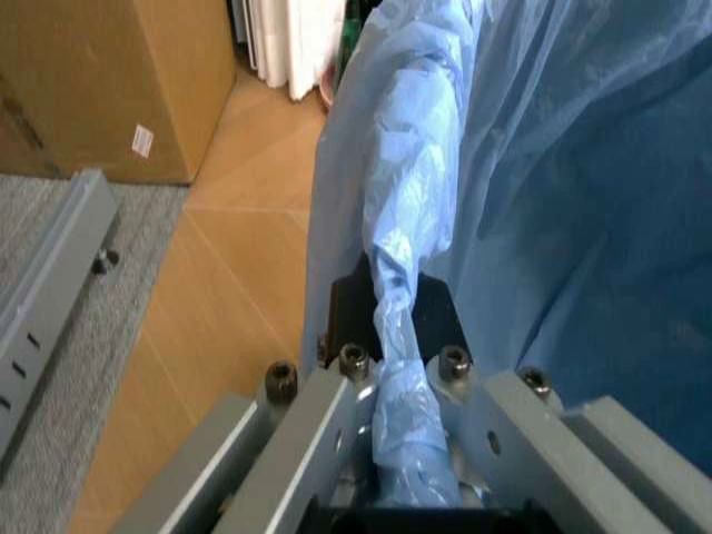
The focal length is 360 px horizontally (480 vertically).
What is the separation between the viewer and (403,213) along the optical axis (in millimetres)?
99

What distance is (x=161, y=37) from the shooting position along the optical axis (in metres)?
0.59

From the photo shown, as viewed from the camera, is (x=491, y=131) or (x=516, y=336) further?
(x=516, y=336)

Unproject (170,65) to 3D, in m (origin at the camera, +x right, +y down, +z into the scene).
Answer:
(-0.313, -0.265, 0.618)

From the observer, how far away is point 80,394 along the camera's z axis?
1.620 ft

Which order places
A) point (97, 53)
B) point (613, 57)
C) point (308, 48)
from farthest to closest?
1. point (308, 48)
2. point (97, 53)
3. point (613, 57)

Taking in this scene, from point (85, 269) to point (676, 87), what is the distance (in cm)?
67.7

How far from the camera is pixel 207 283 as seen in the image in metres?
0.60

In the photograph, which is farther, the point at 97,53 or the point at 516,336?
the point at 97,53

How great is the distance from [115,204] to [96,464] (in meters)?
0.33

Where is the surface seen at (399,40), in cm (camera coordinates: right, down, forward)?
(1.6, -5.6, 11.7)

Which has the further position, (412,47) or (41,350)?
(41,350)

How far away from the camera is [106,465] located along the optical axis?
1.475 feet

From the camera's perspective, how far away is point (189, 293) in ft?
1.93

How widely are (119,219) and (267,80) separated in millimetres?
427

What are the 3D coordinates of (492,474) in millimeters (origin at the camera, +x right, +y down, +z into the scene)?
(32, 35, 81)

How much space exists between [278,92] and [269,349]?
55.3 cm

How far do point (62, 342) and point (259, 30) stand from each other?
62.4cm

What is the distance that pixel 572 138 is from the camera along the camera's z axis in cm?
19.0

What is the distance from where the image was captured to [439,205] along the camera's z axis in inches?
4.20

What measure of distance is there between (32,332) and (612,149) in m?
0.61

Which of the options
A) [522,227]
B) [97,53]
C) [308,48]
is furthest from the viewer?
[308,48]

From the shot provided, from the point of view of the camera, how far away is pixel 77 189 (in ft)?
1.81
